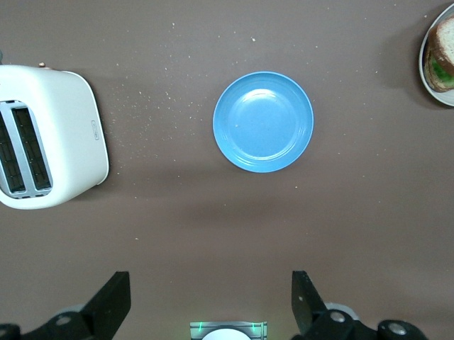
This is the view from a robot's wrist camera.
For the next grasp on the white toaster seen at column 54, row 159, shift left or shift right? left
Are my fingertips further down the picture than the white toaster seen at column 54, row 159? yes
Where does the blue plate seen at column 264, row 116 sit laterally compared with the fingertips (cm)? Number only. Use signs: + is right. 8
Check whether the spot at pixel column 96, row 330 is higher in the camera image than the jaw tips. no
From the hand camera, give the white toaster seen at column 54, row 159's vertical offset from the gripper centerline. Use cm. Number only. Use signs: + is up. 6
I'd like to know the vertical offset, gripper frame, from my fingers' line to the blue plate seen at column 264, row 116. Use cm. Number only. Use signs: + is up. 14
